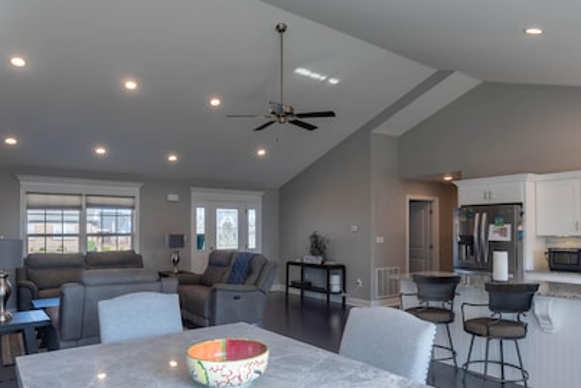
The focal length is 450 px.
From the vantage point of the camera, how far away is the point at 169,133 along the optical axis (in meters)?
7.28

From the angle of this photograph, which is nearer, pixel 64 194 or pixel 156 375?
pixel 156 375

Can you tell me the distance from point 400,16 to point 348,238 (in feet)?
16.3

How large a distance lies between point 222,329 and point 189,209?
712 centimetres

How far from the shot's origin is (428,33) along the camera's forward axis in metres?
4.10

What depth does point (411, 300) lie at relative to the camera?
461cm

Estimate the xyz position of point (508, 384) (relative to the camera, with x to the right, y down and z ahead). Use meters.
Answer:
(1.89, 1.65, 3.74)

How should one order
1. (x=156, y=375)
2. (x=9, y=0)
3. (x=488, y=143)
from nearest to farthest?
(x=156, y=375) → (x=9, y=0) → (x=488, y=143)

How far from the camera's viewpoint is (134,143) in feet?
24.4

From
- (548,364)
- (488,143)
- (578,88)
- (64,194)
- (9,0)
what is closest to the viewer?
(548,364)

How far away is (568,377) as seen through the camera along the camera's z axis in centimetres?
342

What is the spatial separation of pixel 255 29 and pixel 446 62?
2.20 metres

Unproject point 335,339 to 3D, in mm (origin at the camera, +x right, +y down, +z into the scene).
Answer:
(554, 1808, 5401)

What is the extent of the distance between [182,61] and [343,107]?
2.74 meters

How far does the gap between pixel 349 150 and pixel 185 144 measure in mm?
2928

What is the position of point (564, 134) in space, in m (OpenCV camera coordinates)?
(3.49, -0.74, 5.72)

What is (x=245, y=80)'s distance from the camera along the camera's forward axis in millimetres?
6198

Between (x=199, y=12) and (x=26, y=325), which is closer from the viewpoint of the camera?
(x=26, y=325)

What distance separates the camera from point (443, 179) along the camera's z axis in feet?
26.9

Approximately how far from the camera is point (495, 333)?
338 cm

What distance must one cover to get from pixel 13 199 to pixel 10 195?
0.08m

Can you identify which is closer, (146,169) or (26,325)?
(26,325)

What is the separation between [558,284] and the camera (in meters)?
3.84
